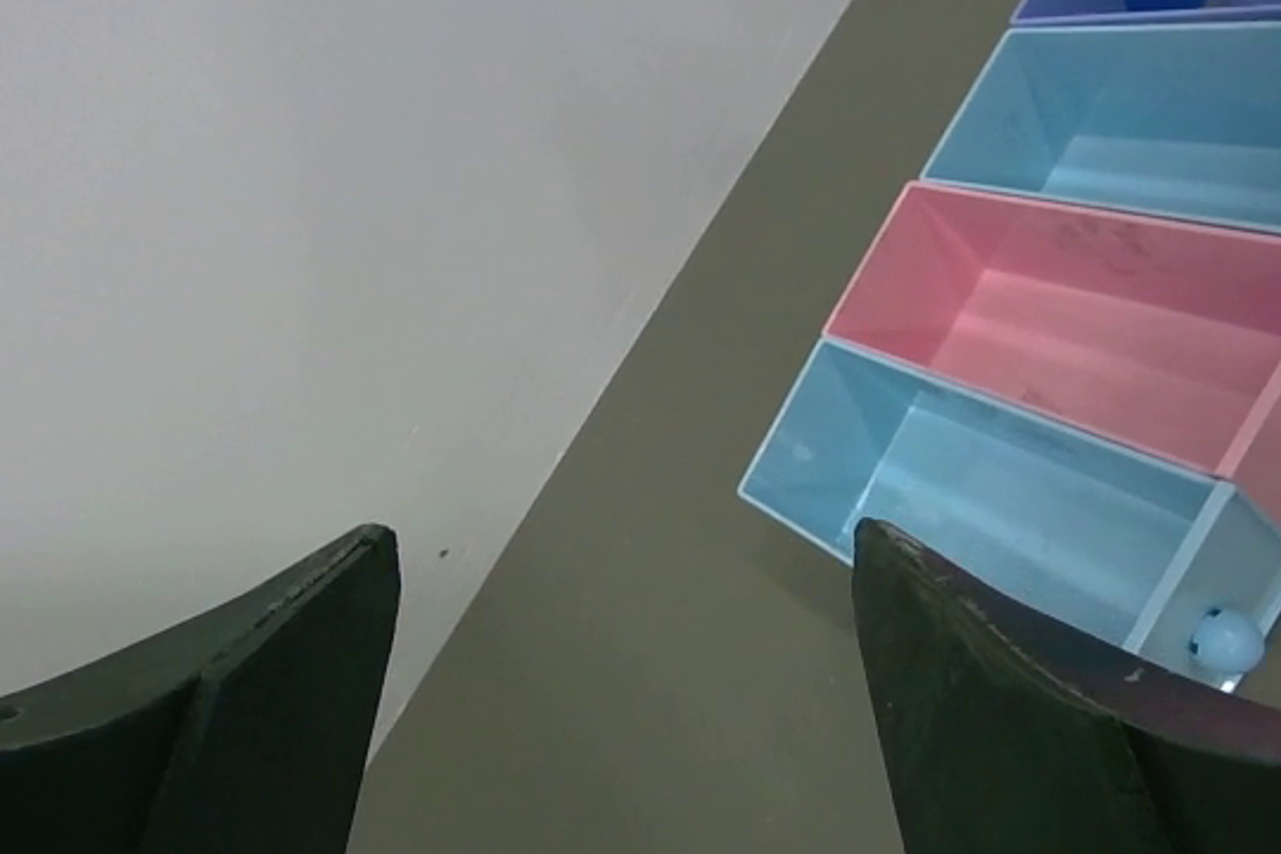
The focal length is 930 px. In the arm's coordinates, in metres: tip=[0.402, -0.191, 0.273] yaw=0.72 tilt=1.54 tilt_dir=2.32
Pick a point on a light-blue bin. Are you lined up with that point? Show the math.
Light-blue bin: at (1116, 542)
Going straight down, the gripper lands at: (1186, 831)
Offset right in the picture ≈ 0.011 m (as if seen from straight overhead; perspective puts the point's pixel left of the landing spot)
Offset up in the picture ≈ 0.096 m
Picture right, in the arm's axes = (cos(yaw), sin(yaw)) = (cos(0.72), sin(0.72)) = (0.752, 0.659)
Picture up, in the arm's axes = (-sin(yaw), cos(yaw)) = (-0.659, 0.752)
Move = offset right × picture right + offset up × picture up = 0.011 × (0.752, 0.659) + 0.096 × (-0.659, 0.752) = (-0.055, 0.079) m
Target = tip + move = (0.402, -0.191) + (-0.055, 0.079) = (0.347, -0.112) m
Length of the move = √((-0.055)² + 0.079²) = 0.096 m
Lined up (within 0.02 m)? 0.096 ≥ 0.02, so no
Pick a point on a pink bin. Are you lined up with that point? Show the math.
Pink bin: at (1196, 342)
Going straight down, the gripper lands at: (1186, 831)
Offset right in the picture ≈ 0.063 m
Offset up in the picture ≈ 0.159 m
Picture right, in the arm's axes = (cos(yaw), sin(yaw)) = (cos(0.72), sin(0.72)) = (0.752, 0.659)
Picture up, in the arm's axes = (-sin(yaw), cos(yaw)) = (-0.659, 0.752)
Move = offset right × picture right + offset up × picture up = 0.063 × (0.752, 0.659) + 0.159 × (-0.659, 0.752) = (-0.057, 0.161) m
Target = tip + move = (0.402, -0.191) + (-0.057, 0.161) = (0.345, -0.030) m
Length of the move = √((-0.057)² + 0.161²) = 0.171 m
Lined up (within 0.02 m)? 0.171 ≥ 0.02, so no
